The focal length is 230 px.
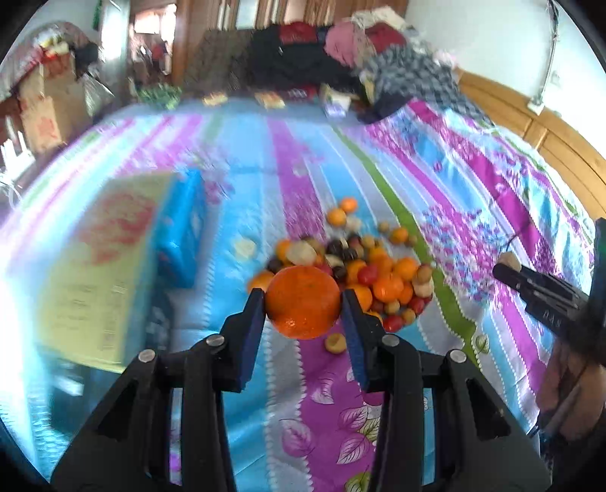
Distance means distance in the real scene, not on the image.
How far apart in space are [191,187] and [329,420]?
1.121 feet

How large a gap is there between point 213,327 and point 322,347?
13.3 centimetres

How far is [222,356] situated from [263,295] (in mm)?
47

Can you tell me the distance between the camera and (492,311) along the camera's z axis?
0.32 m

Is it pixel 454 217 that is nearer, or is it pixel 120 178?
pixel 120 178

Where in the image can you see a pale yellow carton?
[99,273]

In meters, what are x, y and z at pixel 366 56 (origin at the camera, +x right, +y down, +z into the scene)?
(0.407, -1.116, 1.041)

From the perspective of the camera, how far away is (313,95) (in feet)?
4.39

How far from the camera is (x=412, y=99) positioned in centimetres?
77.8

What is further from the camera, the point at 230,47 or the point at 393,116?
the point at 230,47

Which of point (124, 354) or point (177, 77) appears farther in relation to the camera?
point (177, 77)

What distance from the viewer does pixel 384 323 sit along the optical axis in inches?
11.33

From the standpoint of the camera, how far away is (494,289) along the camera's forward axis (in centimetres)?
34.5

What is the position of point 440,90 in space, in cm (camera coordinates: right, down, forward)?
(64.4, -68.4, 74.7)

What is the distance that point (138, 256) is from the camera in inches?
6.48

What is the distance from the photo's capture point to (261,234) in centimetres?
37.3

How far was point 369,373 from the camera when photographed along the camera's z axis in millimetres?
65

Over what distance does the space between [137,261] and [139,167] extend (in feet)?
1.40
